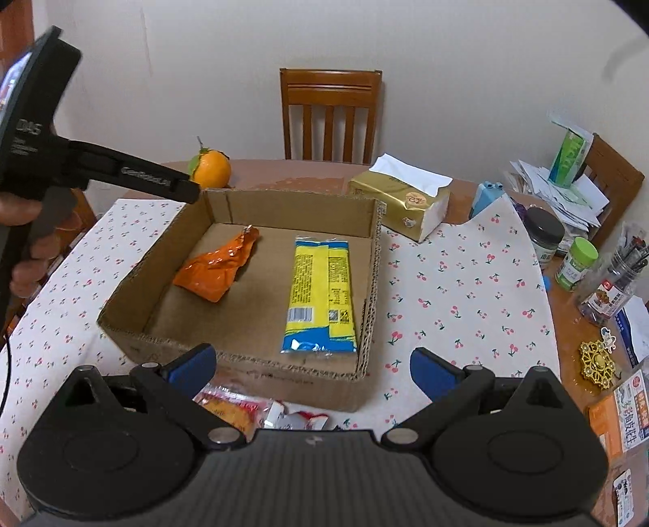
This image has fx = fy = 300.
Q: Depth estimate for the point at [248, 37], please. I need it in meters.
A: 0.908
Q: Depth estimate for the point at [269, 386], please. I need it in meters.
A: 0.239
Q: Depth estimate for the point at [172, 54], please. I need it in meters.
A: 0.969
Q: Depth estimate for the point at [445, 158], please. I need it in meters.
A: 1.154
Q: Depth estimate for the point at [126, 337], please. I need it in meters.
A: 0.236
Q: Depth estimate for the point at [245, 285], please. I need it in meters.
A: 0.360
